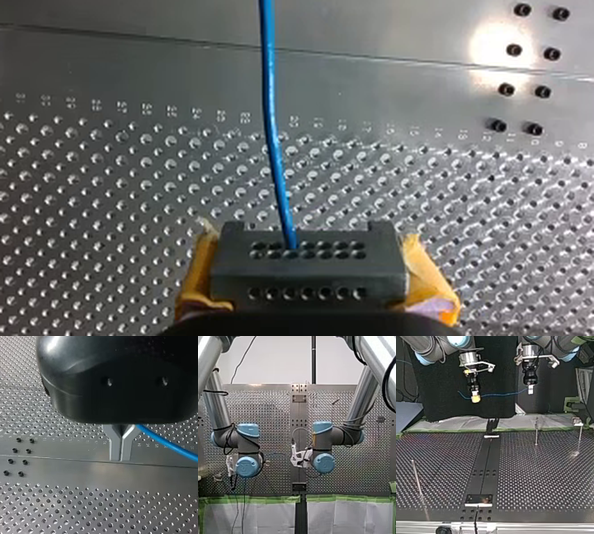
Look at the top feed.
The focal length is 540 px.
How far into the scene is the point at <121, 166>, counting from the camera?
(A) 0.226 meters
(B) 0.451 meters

(B)

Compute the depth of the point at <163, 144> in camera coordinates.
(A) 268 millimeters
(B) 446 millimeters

(B)

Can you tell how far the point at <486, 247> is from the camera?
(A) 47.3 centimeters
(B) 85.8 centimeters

(A)

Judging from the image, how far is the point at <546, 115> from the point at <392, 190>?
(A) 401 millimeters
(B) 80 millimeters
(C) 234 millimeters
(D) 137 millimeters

(D)

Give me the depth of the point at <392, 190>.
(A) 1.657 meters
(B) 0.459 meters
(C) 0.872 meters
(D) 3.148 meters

(B)

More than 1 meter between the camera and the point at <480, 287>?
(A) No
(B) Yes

(A)

